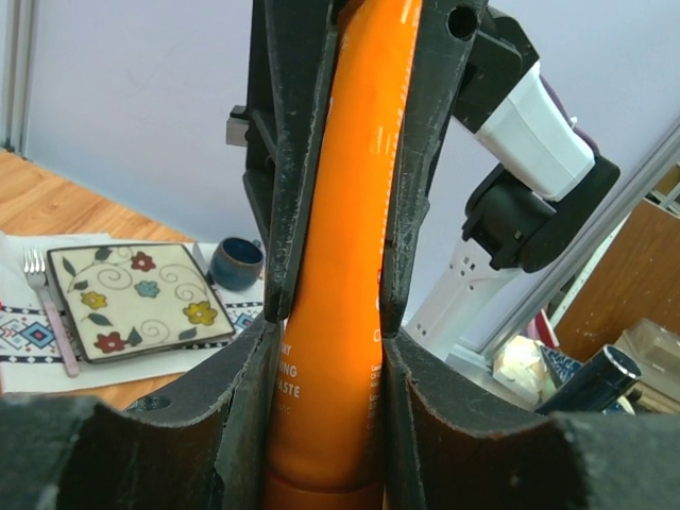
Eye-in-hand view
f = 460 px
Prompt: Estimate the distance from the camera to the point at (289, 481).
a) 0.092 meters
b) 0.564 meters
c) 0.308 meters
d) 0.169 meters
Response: a) 0.092 meters

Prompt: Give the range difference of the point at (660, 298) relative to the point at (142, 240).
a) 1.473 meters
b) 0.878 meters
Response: a) 1.473 meters

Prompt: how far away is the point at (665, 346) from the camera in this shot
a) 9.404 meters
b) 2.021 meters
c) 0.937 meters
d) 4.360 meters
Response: b) 2.021 meters

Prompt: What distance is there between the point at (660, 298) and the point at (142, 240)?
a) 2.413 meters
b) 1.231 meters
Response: a) 2.413 meters

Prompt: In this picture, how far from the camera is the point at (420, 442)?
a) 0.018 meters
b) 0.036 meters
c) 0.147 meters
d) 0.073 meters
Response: d) 0.073 meters

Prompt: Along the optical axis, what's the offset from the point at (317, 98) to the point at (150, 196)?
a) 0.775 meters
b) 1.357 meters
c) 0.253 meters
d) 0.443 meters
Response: a) 0.775 meters

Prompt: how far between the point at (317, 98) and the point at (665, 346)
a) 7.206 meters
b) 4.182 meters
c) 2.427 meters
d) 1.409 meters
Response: c) 2.427 meters

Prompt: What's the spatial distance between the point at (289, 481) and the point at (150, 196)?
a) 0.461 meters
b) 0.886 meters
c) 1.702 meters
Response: b) 0.886 meters

